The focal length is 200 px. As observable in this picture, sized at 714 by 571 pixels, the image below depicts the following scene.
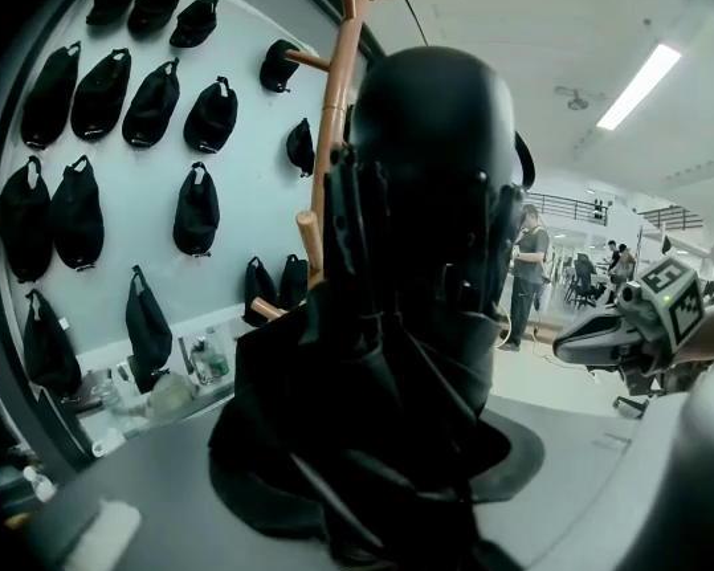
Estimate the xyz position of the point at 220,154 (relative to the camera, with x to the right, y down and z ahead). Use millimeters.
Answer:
(-462, -430, 541)

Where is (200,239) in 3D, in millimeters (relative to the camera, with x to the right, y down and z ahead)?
(-464, -137, 519)

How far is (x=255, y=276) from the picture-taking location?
0.714m

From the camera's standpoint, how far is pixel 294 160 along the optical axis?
0.755 metres

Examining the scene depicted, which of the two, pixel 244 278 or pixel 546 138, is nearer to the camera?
pixel 244 278

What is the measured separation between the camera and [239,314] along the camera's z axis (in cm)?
72.1

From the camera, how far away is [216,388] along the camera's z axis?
75.9 cm

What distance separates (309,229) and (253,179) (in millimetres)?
692

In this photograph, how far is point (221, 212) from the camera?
60.2 cm

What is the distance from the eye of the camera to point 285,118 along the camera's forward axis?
0.693 m

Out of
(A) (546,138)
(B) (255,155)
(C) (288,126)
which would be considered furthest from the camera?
(A) (546,138)

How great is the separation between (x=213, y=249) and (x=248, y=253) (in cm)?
13.2

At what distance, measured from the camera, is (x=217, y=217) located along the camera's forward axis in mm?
540

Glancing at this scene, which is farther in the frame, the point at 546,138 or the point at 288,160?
the point at 546,138

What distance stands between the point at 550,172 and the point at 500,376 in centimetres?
389.3

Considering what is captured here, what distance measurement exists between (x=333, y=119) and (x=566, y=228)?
4723 mm

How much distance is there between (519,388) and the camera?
4.217ft

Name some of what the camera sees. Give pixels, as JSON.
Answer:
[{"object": "folded black umbrella", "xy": [409, 347]}]
